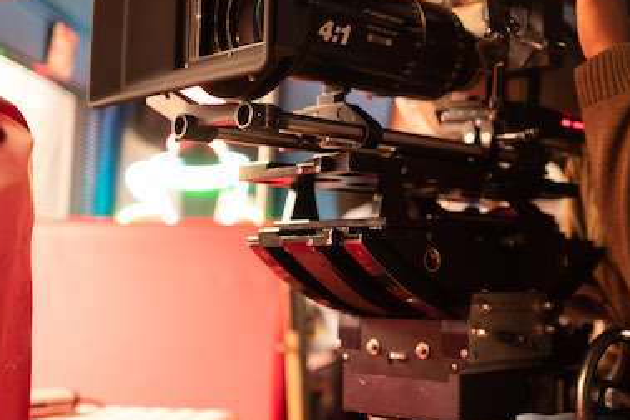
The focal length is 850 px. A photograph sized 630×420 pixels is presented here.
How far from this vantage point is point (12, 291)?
881 millimetres

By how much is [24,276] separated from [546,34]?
0.63 m

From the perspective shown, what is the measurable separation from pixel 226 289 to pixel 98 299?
296 millimetres

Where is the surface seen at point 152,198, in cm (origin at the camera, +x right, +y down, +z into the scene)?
(-44, -3, 243)

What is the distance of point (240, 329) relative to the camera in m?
1.90

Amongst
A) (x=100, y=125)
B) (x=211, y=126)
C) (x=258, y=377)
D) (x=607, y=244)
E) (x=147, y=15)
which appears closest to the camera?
(x=211, y=126)

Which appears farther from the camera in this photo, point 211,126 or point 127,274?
point 127,274

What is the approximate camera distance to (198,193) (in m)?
6.01

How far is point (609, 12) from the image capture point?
3.18 ft

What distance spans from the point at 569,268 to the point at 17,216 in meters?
0.61

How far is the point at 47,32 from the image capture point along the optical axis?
467cm

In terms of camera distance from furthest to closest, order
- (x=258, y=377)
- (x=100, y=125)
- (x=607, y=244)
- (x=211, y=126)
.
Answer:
(x=100, y=125) > (x=258, y=377) > (x=607, y=244) > (x=211, y=126)

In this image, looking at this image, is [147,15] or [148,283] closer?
[147,15]

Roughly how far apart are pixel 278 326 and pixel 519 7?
107 cm

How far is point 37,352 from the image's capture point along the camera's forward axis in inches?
79.3

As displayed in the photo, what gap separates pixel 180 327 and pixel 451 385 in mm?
1174

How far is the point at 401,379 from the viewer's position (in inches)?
35.7

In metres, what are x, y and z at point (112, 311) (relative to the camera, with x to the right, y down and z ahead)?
(-0.44, 0.22, 1.99)

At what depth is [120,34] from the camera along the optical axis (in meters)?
0.97

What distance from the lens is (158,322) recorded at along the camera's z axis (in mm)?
1957

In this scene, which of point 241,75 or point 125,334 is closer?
point 241,75

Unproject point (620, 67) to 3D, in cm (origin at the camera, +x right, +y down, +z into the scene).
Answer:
(36, -17, 95)

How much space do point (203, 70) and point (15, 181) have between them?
0.21 metres
